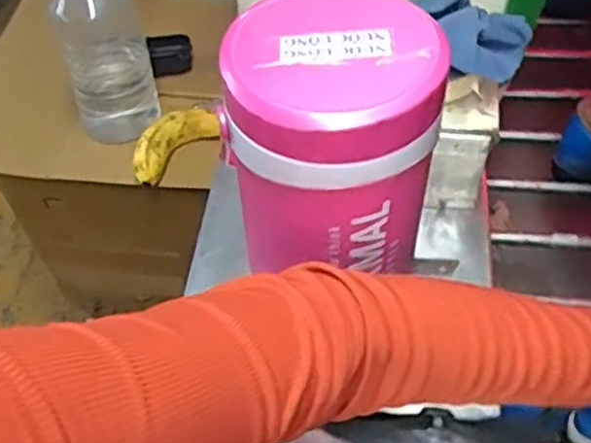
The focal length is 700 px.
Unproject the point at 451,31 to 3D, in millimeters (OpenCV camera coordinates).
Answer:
(109, -133, 496)

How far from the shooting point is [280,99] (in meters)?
0.34

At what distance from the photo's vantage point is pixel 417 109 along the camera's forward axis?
33.6 centimetres

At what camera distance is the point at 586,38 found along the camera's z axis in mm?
834

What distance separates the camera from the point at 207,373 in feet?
0.82

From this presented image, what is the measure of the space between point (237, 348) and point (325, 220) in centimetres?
13.2

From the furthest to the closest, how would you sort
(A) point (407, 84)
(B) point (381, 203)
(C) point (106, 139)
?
(C) point (106, 139), (B) point (381, 203), (A) point (407, 84)

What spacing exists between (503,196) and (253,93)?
52.1 cm

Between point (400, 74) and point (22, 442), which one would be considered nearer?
point (22, 442)

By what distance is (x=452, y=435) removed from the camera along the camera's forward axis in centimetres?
46.9

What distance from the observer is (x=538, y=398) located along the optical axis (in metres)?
0.38

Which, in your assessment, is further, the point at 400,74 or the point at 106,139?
the point at 106,139

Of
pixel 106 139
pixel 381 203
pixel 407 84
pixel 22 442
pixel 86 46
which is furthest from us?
pixel 106 139

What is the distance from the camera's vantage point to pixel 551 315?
0.36 meters

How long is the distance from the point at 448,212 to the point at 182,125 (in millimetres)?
318

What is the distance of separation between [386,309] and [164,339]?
0.13 m

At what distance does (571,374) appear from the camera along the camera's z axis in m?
0.38

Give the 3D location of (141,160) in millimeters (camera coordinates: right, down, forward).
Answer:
(-156, -62, 696)

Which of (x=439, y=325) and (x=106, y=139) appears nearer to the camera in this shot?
(x=439, y=325)

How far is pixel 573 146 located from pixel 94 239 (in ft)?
1.89

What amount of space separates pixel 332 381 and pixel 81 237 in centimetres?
64.8

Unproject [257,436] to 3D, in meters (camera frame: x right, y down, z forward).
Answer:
(-0.015, 0.082, 0.265)

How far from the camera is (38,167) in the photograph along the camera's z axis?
2.586 ft
